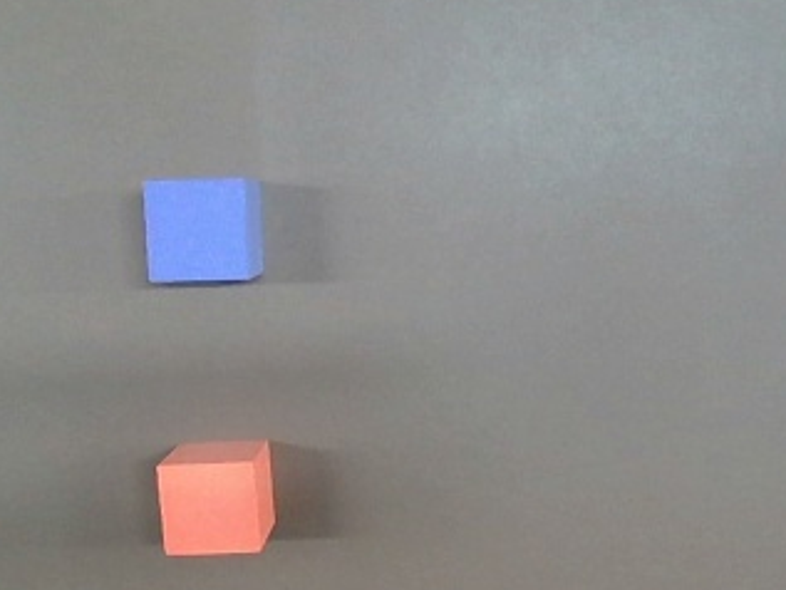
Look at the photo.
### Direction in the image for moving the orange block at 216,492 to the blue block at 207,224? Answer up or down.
up

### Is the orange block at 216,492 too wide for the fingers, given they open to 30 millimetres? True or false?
True

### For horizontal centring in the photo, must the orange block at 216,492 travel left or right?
right

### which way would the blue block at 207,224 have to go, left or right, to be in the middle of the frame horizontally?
right

